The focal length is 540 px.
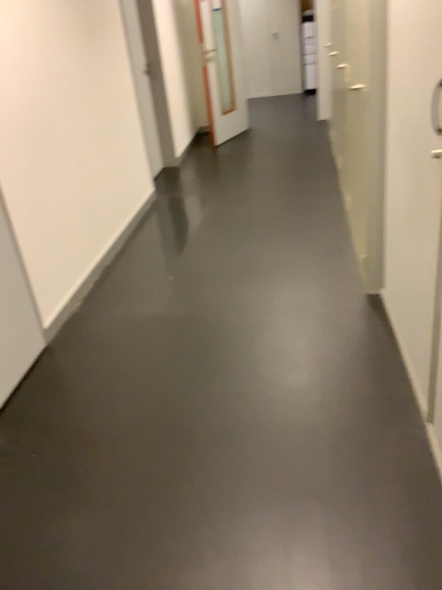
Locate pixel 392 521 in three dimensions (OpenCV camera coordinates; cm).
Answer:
(51, 67, 159)

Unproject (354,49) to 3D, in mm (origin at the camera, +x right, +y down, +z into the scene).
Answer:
(579, -1059, 2306)

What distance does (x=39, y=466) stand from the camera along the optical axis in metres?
1.95

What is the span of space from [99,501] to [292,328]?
1.22m

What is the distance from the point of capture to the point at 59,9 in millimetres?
3148

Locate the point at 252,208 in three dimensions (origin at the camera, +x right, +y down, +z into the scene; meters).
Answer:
(0.25, -0.69, 4.25)

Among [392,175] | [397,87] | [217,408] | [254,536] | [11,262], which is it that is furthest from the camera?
[11,262]

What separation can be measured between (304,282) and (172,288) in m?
0.77

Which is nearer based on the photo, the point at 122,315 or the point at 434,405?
the point at 434,405

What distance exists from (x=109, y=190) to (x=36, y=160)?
1.13 metres

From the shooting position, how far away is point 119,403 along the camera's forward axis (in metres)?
2.23

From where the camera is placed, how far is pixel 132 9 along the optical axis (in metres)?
4.60

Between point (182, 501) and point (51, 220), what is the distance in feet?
5.99

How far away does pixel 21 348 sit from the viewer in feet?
8.49

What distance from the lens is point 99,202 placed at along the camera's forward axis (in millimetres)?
3712

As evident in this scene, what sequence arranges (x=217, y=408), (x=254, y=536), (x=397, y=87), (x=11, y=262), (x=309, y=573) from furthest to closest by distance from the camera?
(x=11, y=262), (x=217, y=408), (x=397, y=87), (x=254, y=536), (x=309, y=573)

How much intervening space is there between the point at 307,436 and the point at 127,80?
3554mm

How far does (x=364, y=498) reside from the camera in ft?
5.47

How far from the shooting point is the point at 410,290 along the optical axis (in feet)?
5.88

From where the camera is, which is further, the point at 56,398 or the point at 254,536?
the point at 56,398

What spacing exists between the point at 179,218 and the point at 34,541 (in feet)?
9.39

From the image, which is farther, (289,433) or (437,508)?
(289,433)

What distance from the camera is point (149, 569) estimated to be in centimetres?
154
